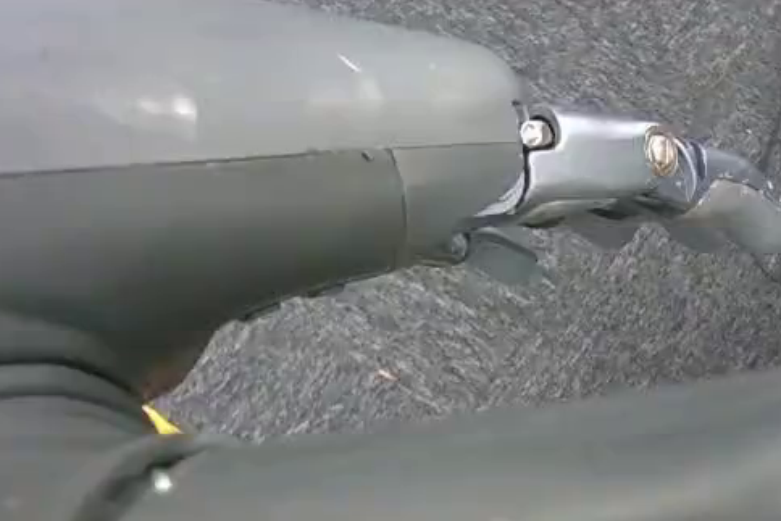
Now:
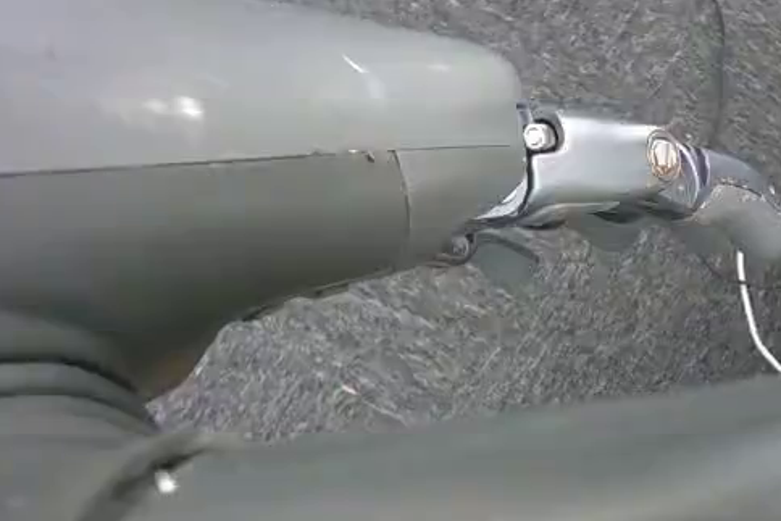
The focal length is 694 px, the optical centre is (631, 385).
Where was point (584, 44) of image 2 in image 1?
[646, 32]
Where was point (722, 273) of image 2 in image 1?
[774, 275]
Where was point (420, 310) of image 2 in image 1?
[461, 296]
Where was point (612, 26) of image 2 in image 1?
[675, 15]
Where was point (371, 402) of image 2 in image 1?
[407, 387]
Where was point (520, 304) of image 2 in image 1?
[564, 296]
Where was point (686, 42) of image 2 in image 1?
[751, 34]
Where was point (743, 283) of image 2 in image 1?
out of view
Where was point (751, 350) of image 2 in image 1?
out of view
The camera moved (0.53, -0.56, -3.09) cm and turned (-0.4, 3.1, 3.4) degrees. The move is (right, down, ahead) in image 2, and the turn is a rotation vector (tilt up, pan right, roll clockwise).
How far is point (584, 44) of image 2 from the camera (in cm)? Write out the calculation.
Same point in image 1: (646, 32)
Lens distortion: small
Without the rotation = (646, 32) rotated by (0.4, -3.1, -3.4) degrees = (587, 26)
Shift in y = 26 - 44 = -18 px
Pixels from centre = 26 - 385 = -359 px
Depth = (focal length * move down - pixels from centre * move ahead) / shift = (694 * (-0.56) - (-359) * (-3.09)) / (-18) = (-388.64 - 1109.31) / (-18) = -1497.95 / (-18) = 83.2 cm
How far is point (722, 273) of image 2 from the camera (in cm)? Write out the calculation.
Same point in image 1: (774, 275)
Lens distortion: small
Without the rotation = (774, 275) rotated by (0.4, -3.1, -3.4) degrees = (729, 264)
Shift in y = 264 - 273 = -9 px, too small to triangulate
Estimated depth ≈ 85.1 cm
